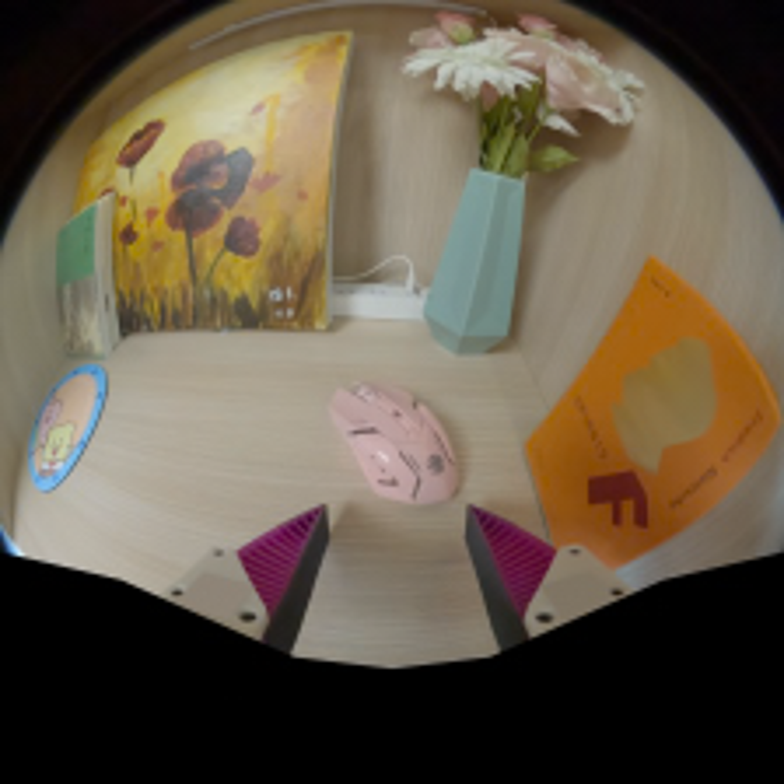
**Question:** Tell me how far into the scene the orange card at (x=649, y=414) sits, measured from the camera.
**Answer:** 12.1cm

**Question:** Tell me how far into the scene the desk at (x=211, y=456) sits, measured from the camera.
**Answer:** 21.5cm

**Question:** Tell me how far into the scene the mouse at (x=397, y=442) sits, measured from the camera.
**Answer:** 20.3cm

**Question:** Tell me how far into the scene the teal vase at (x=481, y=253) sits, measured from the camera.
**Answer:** 24.4cm

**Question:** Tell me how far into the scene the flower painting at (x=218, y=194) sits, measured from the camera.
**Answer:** 23.5cm

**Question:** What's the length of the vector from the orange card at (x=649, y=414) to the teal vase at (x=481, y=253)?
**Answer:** 19.2cm

